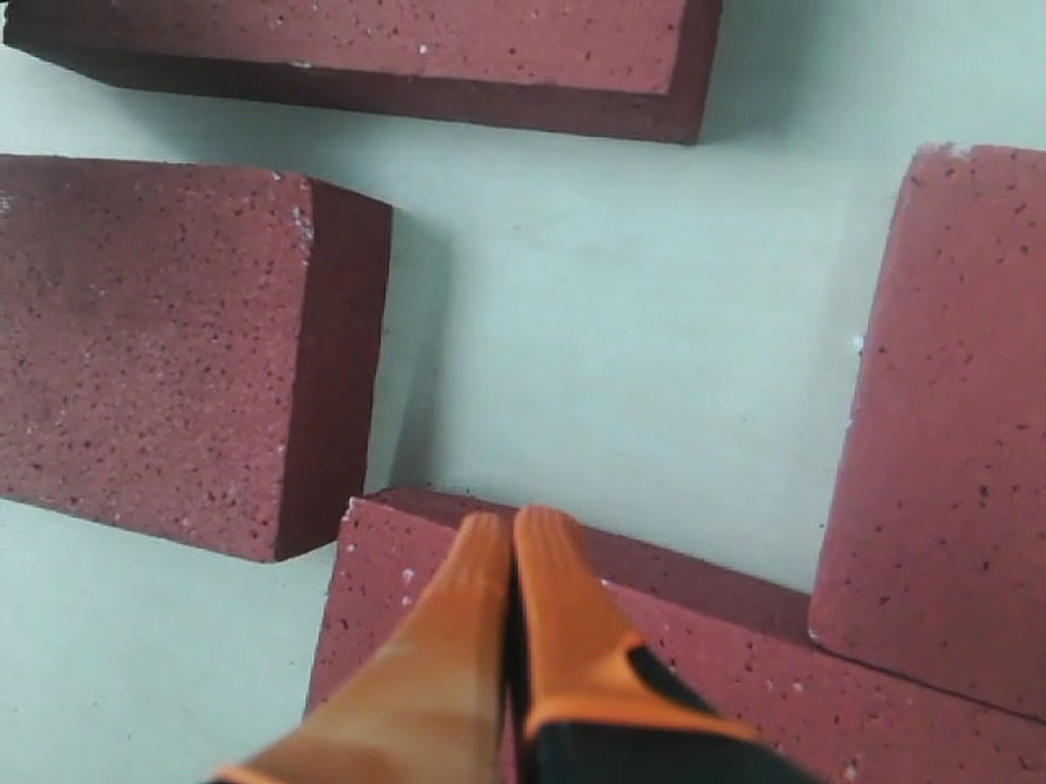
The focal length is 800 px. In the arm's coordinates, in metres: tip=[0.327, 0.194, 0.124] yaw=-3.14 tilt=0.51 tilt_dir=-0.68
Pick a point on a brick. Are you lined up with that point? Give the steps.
Brick: at (190, 309)
Going straight down, the gripper lands at: (687, 446)
Error right in the picture ≈ -0.147 m
Error up in the picture ≈ 0.038 m
Picture right, in the arm's axes = (cos(yaw), sin(yaw)) = (cos(-3.14), sin(-3.14)) = (-1.000, -0.002)
Picture up, in the arm's axes = (-sin(yaw), cos(yaw)) = (0.002, -1.000)
Move = error right × picture right + error up × picture up = -0.147 × (-1.000, -0.002) + 0.038 × (0.002, -1.000) = (0.147, -0.038) m
Target = tip + move = (0.327, 0.194) + (0.147, -0.038) = (0.474, 0.156) m
Distance to move = √(0.147² + (-0.038)²) = 0.152 m
Lined up (within 0.02 m)? 0.152 ≥ 0.02, so no
